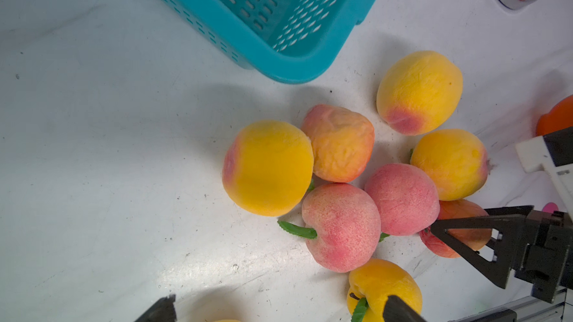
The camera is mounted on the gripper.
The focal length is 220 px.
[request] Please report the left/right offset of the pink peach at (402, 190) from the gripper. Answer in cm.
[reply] right: 13.0
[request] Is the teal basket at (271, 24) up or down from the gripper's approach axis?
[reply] up
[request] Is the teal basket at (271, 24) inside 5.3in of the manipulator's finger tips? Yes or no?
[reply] No.
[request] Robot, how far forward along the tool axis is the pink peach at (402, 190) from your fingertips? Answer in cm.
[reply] 13.1
